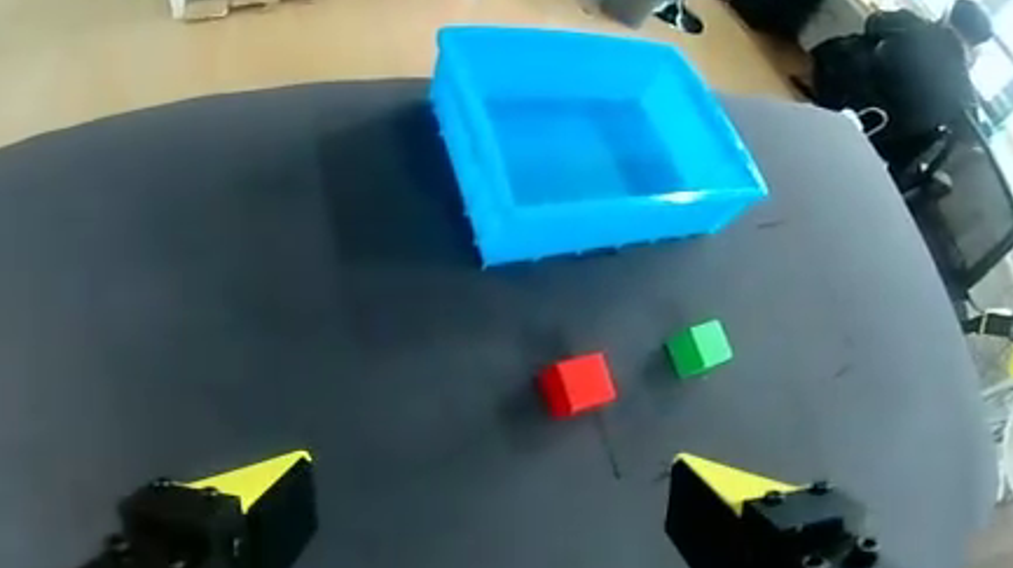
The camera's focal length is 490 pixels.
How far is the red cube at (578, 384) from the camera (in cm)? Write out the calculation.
Real size: about 4.3 cm
Opposite edges: (541, 397), (610, 374)
Apparent size = sqrt((610 - 541)^2 + (397 - 374)^2) = 73 px
Distance from the camera = focal length * real size / apparent size = 490 * 4.3 / 73 = 28.9 cm
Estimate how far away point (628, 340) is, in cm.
32.7
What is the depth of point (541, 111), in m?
0.397
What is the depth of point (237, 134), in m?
0.321
